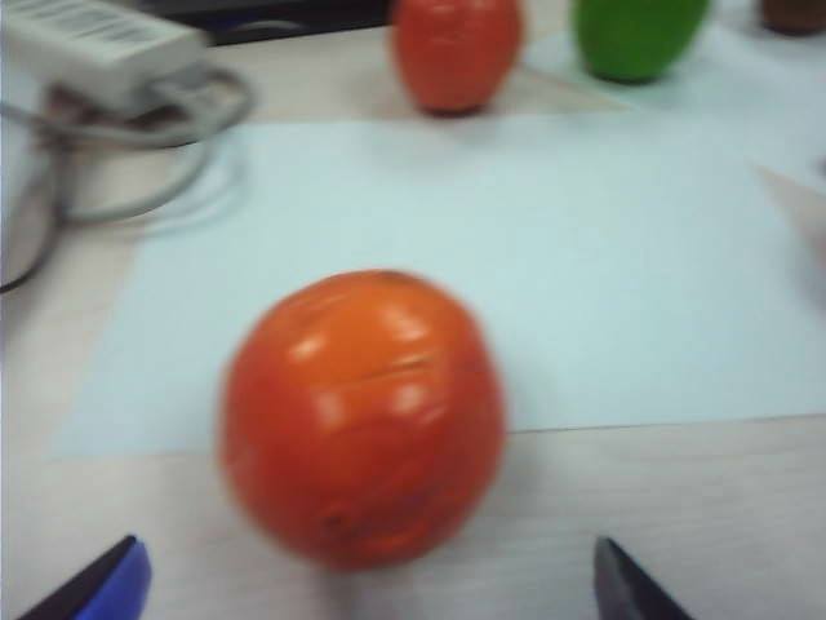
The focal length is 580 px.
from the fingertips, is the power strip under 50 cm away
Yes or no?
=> yes
